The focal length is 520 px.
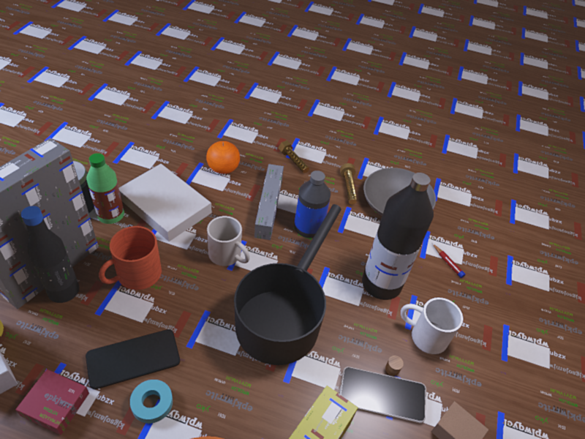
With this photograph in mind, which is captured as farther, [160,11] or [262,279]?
[160,11]

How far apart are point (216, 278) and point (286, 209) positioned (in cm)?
25.4

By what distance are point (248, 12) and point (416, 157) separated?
2.855 ft

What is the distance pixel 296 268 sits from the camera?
1019mm

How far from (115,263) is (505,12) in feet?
5.901

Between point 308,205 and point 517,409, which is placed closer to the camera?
point 517,409

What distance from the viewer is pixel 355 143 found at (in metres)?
1.429

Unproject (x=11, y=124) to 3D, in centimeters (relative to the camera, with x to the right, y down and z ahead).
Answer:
(-72.9, -24.7, 135.8)

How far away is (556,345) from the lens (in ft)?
3.485

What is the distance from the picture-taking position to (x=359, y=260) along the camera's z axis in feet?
3.816

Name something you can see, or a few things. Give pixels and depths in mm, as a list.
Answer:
- pot (282, 306): 1062 mm
- bottle (50, 257): 926 mm
- bolt (348, 175): 1304 mm
- box (53, 402): 870 mm

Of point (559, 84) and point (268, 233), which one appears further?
point (559, 84)

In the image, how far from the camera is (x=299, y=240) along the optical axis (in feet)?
3.889

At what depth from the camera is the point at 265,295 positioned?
3.527 feet

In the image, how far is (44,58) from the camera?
61.51 inches

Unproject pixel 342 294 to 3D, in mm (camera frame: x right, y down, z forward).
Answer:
(105, 157, 1098)

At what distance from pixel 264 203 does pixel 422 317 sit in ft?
1.401

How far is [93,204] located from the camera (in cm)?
117.8
